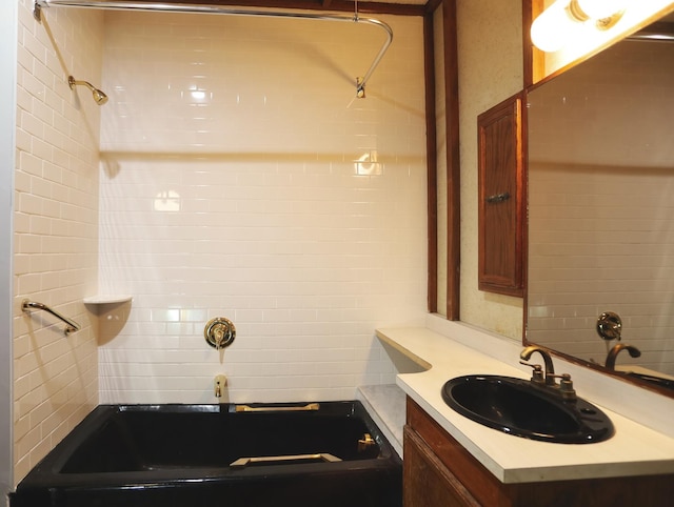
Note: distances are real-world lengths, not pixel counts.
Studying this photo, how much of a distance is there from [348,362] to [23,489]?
154 cm

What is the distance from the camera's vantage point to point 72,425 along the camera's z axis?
189 cm

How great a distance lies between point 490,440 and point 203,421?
1743 millimetres

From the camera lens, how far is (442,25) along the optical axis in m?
2.20

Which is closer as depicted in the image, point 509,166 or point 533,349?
point 533,349

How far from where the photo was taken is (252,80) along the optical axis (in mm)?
2258

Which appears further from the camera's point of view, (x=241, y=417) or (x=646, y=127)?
(x=241, y=417)

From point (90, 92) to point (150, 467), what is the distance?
2044 millimetres

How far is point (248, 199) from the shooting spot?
2.25m

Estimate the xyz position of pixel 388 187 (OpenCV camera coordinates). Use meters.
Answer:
(0.31, -0.40, 2.35)

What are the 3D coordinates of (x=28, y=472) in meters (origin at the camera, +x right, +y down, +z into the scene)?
(-1.23, 0.87, 1.53)

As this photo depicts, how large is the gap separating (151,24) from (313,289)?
178cm

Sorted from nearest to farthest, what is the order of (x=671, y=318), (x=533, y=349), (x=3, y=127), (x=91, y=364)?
(x=671, y=318) → (x=533, y=349) → (x=3, y=127) → (x=91, y=364)

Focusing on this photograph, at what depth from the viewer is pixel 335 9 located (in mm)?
2324

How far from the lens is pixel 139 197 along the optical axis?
2193 millimetres

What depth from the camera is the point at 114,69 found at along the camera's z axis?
7.17ft

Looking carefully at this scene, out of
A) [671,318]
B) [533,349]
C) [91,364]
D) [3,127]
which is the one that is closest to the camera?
[671,318]

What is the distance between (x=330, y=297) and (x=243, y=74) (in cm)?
141

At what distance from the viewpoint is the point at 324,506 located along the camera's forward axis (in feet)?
5.16

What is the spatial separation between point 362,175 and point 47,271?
5.42ft

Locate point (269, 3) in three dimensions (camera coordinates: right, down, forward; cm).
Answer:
(-40, -148, 227)

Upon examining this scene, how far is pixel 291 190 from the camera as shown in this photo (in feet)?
7.47

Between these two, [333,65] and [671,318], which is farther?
[333,65]
